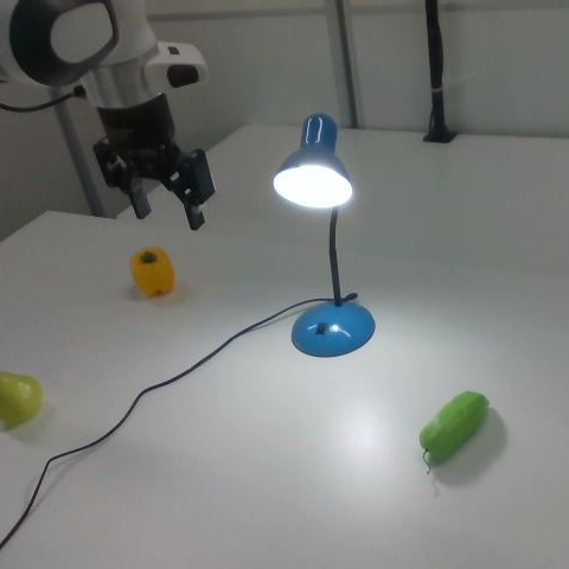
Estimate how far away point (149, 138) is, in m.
0.79
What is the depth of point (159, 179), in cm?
83.0
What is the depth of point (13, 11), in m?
0.61
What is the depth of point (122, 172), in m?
0.89
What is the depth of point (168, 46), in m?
0.78
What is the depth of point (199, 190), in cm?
82.2
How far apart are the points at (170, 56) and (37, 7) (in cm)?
16.2
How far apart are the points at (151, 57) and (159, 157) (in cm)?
11.5
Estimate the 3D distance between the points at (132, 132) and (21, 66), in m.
0.16
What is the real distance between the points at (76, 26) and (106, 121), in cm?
14.7
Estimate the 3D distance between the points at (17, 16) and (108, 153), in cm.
25.5
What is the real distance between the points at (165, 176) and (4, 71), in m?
0.22
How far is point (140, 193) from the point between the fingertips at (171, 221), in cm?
5.0
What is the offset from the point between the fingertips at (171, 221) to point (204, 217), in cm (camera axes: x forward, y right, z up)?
-2.5, 4.7, 0.2
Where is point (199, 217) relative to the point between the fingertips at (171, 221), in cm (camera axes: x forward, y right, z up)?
-3.4, 4.3, 0.1
